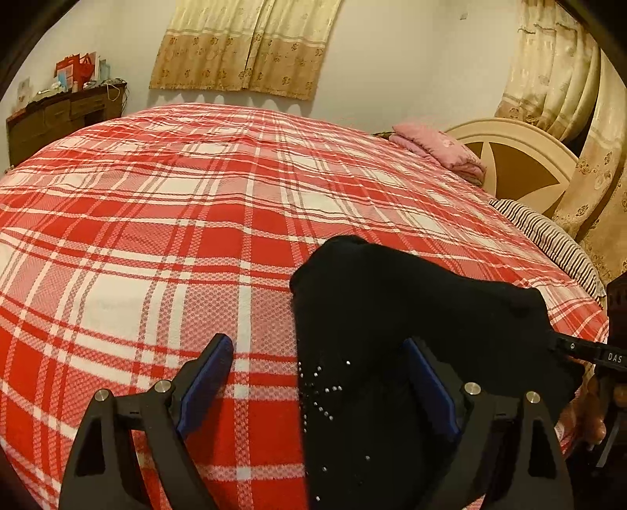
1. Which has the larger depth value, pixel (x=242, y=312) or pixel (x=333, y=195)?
pixel (x=333, y=195)
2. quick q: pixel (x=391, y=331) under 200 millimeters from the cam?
Yep
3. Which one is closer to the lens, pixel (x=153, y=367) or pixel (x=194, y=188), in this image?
pixel (x=153, y=367)
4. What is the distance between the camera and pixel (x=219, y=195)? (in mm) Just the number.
219
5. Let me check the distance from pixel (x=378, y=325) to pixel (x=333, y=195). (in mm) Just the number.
219
